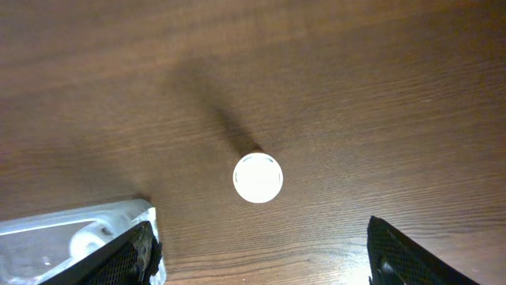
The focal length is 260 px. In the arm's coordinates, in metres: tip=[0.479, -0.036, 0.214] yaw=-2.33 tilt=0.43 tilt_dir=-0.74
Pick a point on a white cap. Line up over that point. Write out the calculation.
White cap: pixel (257, 177)
Spot straight below the gripper: (252, 192)
Gap right in the picture ≈ 0.004 m
Gap up in the picture ≈ 0.011 m
Picture right, in the arm's axes = (cos(yaw), sin(yaw)) = (cos(-2.33), sin(-2.33)) = (-0.688, -0.725)
Picture up, in the arm's axes = (-sin(yaw), cos(yaw)) = (0.725, -0.688)
Move = gap right × picture right + gap up × picture up = 0.004 × (-0.688, -0.725) + 0.011 × (0.725, -0.688) = (0.005, -0.010) m
New position = tip + move = (0.479, -0.036) + (0.005, -0.010) = (0.484, -0.046) m
Distance to move = √(0.005² + (-0.010)²) = 0.011 m
Lined up to begin with (within 0.02 m)? 0.011 < 0.02, so yes
